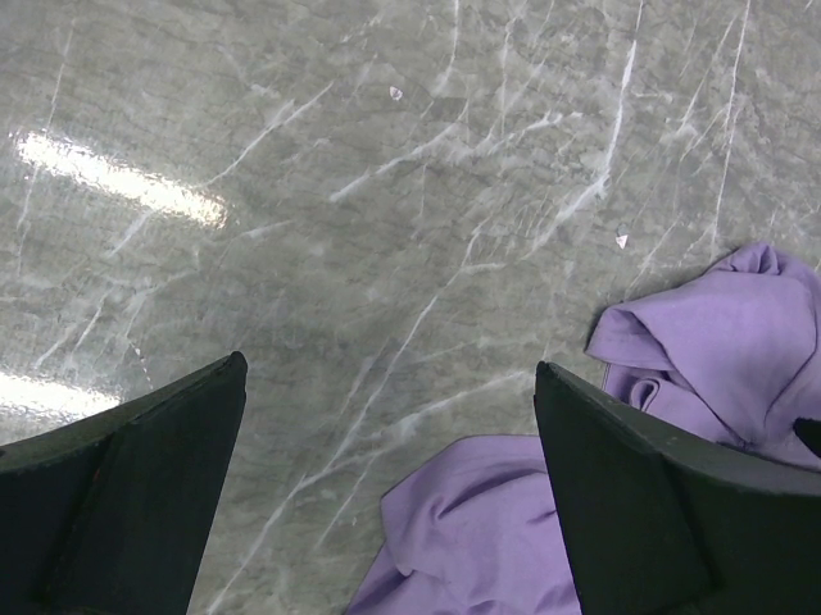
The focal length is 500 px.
Q1. Left/right offset of the purple cloth near (713, 355) with respect to the end effector?
A1. From here, 0.207 metres to the right.

Q2. Forward distance along the tool axis, fingertips to the purple cloth near (713, 355)?
A2. 0.108 metres more.

